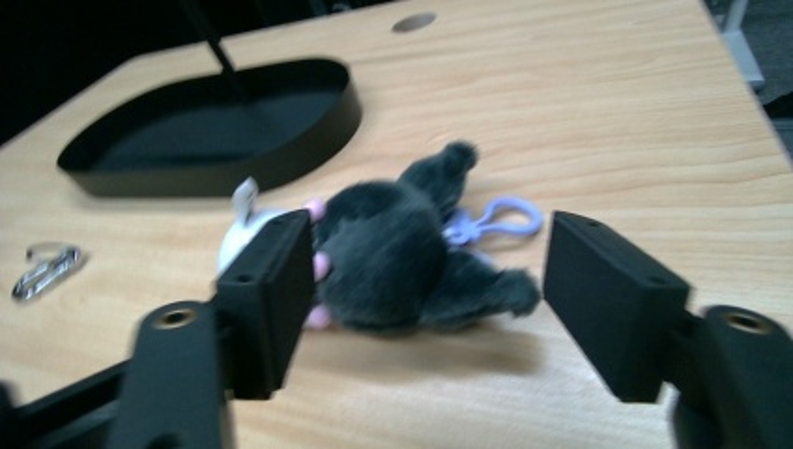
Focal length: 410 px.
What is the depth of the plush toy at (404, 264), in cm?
16.0
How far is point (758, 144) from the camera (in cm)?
19.4
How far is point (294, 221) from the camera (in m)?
0.096
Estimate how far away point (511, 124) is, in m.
0.260
